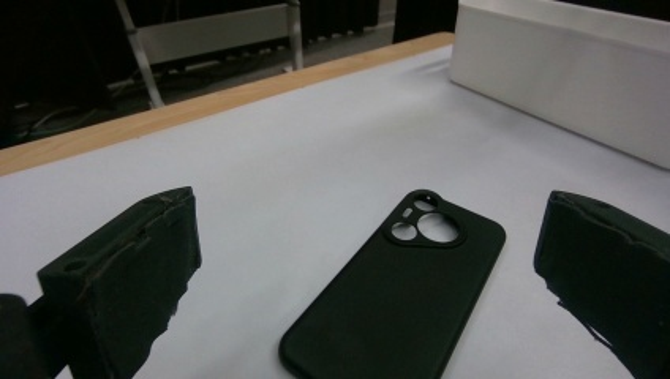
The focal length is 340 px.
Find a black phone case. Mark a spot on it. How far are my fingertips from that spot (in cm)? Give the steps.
Where the fingertips would meet: at (364, 212), depth ~ 11.4 cm
Black phone case: at (400, 297), depth ~ 20.1 cm
Ahead = object depth - fingertip depth = 20.1 - 11.4 = 8.7 cm
Right of the fingertips ~ 2.9 cm
Down from the fingertips ~ 5.6 cm
Distance = sqrt(ahead**2 + right**2 + down**2) = sqrt(8.7**2 + 2.9**2 + 5.6**2) = 10.7 cm
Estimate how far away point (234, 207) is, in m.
0.272
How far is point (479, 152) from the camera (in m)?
0.331
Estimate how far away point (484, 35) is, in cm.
38.3
